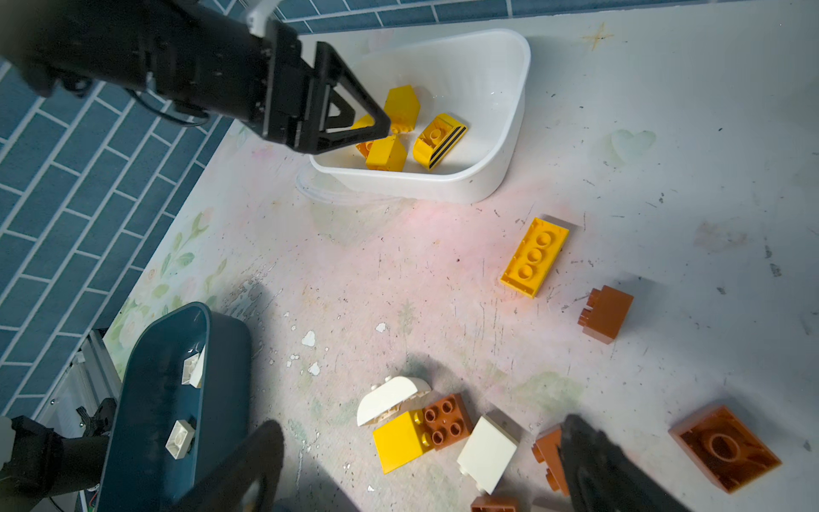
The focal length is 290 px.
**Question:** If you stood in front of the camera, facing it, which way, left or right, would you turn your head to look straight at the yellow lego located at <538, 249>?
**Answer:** Left

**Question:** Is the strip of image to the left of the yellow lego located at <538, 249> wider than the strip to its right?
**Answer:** Yes

